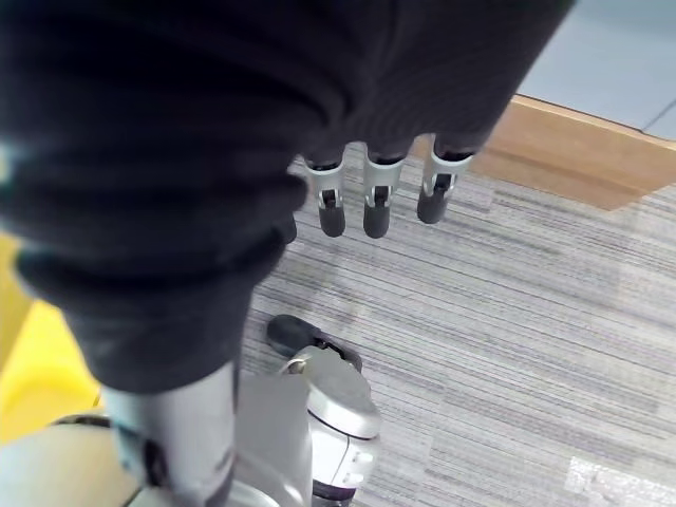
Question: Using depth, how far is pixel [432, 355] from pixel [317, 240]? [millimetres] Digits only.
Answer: 281

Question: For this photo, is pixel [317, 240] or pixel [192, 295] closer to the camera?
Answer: pixel [192, 295]

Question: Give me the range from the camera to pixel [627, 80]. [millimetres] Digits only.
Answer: 386

